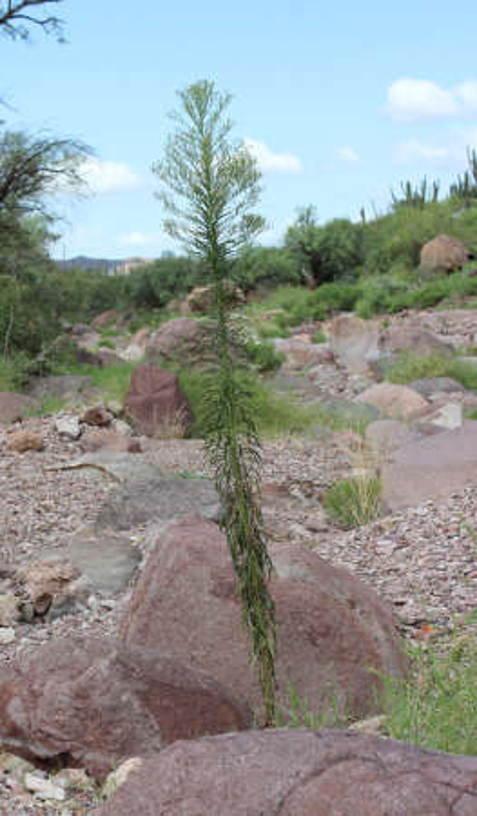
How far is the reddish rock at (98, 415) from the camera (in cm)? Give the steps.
Edge pixels: (81, 416), (112, 416)
Physical size ≈ 31.8 cm
Size in the image = 112 − 81 = 31 px
Focal length ≈ 930 px
Distance from the camera = focal length × physical size / size in the image = 930 × 31.8 / 31 = 954.0 cm
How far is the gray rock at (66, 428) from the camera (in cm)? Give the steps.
Edge pixels: (54, 428), (82, 428)
Physical size ≈ 26.4 cm
Size in the image = 82 − 54 = 28 px
Distance from the camera = focal length × physical size / size in the image = 930 × 26.4 / 28 = 876.9 cm
